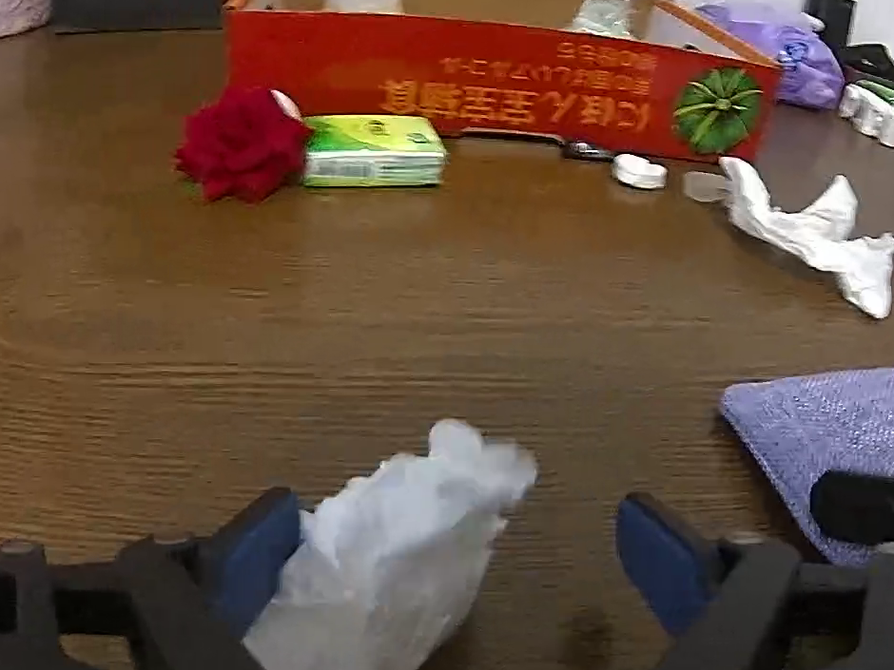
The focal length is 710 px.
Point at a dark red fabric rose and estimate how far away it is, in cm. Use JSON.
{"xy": [241, 145], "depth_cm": 29.2}
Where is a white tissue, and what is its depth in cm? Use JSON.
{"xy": [383, 574], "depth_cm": 12.2}
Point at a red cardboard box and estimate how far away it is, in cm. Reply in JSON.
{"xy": [478, 55], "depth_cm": 35.5}
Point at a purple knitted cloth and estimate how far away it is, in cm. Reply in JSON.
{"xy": [891, 420], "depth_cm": 17.9}
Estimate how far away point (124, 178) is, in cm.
31.2
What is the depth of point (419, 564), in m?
0.124
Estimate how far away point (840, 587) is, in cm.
8.2
